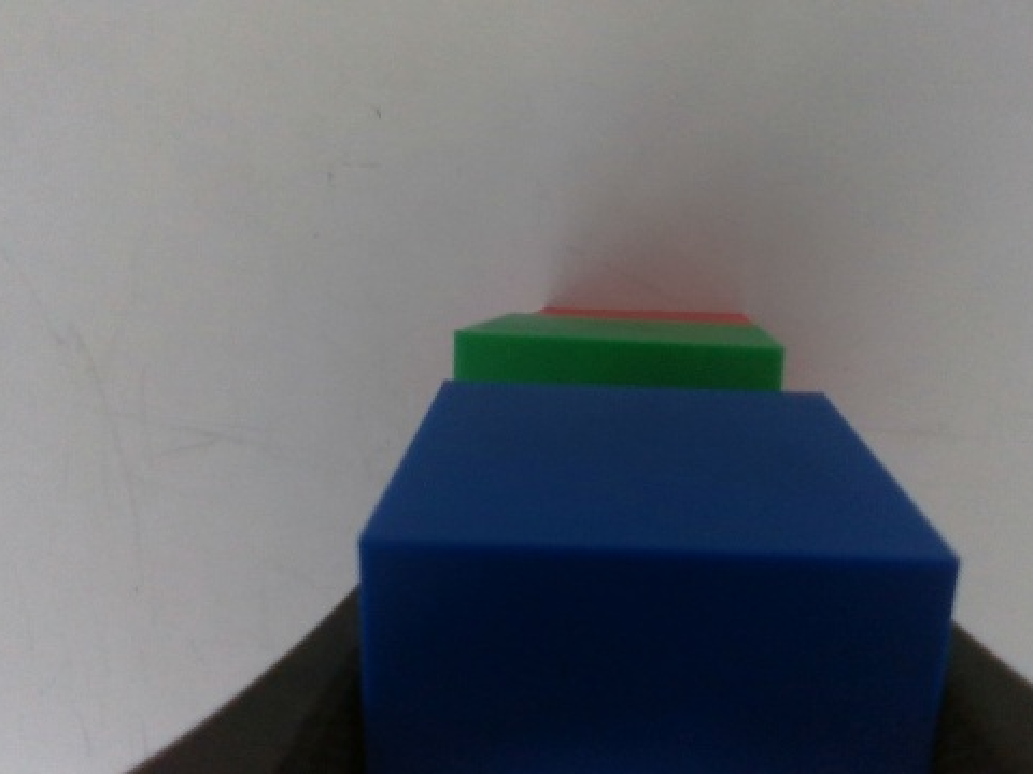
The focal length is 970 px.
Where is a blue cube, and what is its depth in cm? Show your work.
Position in the image: (657, 568)
Edges: (362, 578), (954, 578)
Span in the image = 954 - 362 = 592 px
Real span ≈ 5.0 cm
Distance = focal length · real span / span in the image = 970 · 5.0 / 592 = 8.2 cm
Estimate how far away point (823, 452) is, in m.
0.10
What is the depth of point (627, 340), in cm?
16.1
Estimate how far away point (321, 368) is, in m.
0.24
